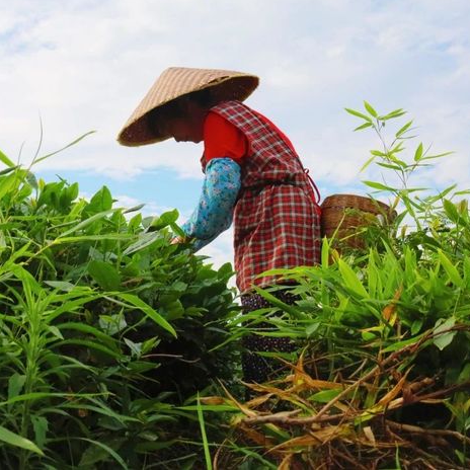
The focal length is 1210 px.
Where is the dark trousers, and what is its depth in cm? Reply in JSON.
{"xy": [260, 342], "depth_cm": 286.3}
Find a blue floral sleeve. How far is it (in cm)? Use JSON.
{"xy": [215, 202], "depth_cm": 357.7}
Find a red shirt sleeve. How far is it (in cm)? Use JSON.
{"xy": [223, 140], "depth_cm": 371.1}
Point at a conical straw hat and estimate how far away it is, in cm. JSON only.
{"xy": [180, 88], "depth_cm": 388.0}
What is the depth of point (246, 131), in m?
3.703
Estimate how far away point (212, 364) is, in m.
2.551
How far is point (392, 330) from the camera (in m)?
2.251
